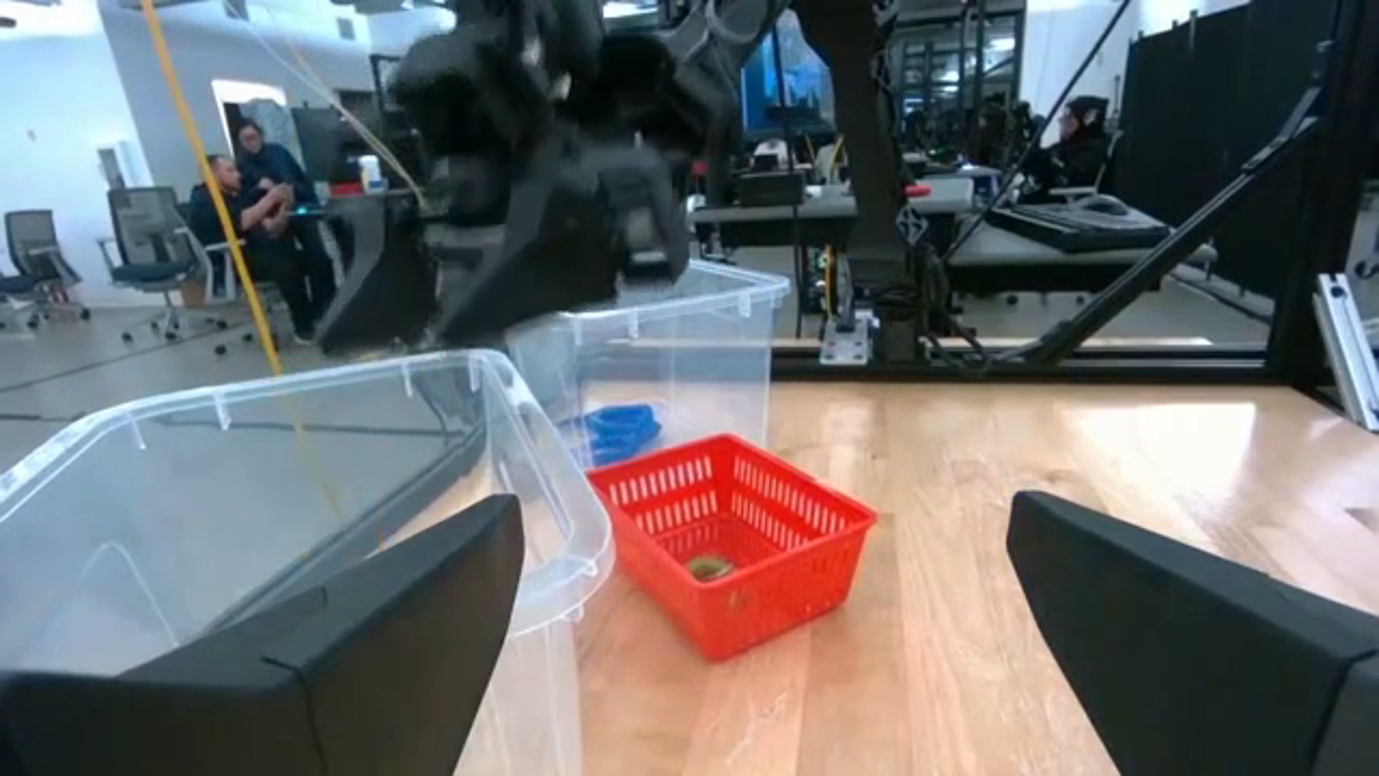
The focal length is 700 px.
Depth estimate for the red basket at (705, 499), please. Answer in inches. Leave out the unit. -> 18.1
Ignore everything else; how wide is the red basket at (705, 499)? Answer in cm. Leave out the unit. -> 12.5
